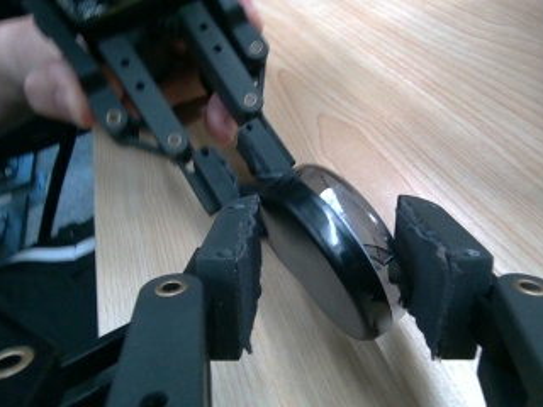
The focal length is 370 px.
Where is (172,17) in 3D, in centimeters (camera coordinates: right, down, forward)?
(-3.9, -7.4, 15.0)

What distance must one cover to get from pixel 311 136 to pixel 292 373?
11.5 centimetres

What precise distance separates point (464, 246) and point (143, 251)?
0.14 metres

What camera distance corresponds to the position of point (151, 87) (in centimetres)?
14.3

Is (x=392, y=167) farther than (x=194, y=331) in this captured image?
Yes

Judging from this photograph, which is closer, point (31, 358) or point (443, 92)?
point (31, 358)

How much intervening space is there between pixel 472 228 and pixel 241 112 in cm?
9.8

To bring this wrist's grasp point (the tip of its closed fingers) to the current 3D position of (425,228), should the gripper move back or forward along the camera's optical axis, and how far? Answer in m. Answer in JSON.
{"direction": "back", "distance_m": 0.036}

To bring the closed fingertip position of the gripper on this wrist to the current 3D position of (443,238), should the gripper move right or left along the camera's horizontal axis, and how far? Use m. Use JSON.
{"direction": "right", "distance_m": 0.017}

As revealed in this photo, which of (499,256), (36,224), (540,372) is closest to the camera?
(540,372)

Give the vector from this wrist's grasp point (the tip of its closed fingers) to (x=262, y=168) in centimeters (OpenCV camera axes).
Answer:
(-2.0, -2.2, 3.0)

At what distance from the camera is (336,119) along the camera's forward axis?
193 millimetres

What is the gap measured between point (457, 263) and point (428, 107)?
5.43 inches

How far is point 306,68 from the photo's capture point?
0.765 feet

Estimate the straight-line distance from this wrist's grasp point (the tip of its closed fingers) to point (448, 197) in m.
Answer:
0.06

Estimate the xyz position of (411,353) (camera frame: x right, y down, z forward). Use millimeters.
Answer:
(44, 47, 111)

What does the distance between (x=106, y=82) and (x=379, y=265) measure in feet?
0.39

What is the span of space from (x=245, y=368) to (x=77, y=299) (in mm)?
244

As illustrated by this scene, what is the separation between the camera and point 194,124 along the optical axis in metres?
0.22

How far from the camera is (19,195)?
1464 millimetres

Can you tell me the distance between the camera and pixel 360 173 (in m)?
0.16

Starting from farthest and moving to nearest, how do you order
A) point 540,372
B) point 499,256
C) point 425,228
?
point 499,256 → point 425,228 → point 540,372

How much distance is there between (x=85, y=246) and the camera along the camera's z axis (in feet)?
1.16

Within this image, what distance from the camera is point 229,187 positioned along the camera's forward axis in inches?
5.61

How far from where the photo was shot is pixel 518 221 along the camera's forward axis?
0.422 feet

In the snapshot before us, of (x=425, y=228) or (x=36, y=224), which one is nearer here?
(x=425, y=228)

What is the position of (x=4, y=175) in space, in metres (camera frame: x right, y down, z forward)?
(-1.102, -0.116, 1.593)
